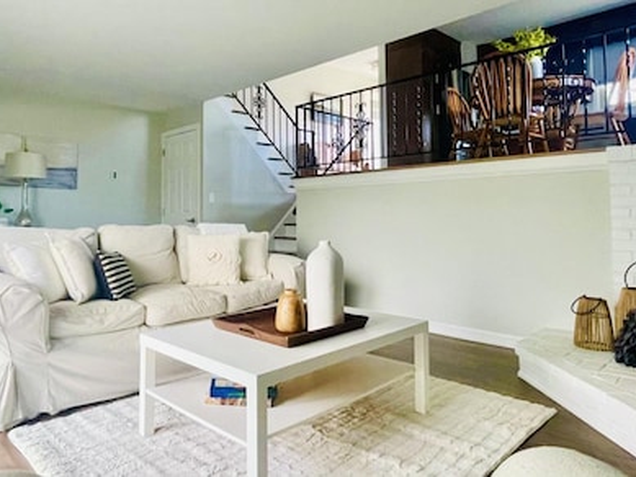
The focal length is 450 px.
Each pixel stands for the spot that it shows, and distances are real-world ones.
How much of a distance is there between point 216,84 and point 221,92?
29 cm

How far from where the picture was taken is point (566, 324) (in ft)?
10.8

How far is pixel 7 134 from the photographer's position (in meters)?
4.40

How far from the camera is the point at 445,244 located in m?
3.82

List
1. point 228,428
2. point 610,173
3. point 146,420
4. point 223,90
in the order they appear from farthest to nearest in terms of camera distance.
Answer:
1. point 223,90
2. point 610,173
3. point 146,420
4. point 228,428

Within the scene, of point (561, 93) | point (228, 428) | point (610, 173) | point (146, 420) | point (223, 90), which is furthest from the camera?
point (223, 90)

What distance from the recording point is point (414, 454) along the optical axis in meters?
1.80

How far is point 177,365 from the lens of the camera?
244 centimetres

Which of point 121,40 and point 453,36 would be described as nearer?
point 121,40

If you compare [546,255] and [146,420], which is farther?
[546,255]

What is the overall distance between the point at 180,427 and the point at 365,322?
0.95 metres

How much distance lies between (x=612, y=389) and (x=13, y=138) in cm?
536

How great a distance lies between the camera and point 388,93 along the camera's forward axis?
5301 millimetres

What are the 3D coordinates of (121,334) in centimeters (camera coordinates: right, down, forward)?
(-106, 51, 230)

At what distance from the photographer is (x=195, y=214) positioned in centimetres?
531

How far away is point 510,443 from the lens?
6.31ft

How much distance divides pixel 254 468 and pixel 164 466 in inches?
18.8

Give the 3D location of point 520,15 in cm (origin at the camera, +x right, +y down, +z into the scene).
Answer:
(211, -236, 497)

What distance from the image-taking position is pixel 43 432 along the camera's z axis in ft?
6.05

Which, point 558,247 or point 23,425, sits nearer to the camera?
point 23,425

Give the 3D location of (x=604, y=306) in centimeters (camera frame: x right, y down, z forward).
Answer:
(164, 39, 277)

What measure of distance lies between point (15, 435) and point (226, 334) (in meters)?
1.01

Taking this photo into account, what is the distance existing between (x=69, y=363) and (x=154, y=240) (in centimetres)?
113
